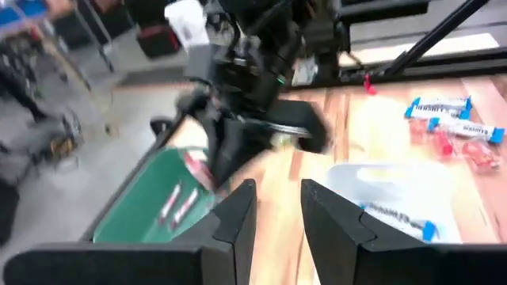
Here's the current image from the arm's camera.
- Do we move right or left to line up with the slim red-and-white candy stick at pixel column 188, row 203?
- left
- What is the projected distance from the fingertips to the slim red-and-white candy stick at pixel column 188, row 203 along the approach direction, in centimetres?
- approximately 28 centimetres
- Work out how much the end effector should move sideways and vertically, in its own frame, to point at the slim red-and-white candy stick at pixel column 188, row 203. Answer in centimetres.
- left 13 centimetres, down 19 centimetres
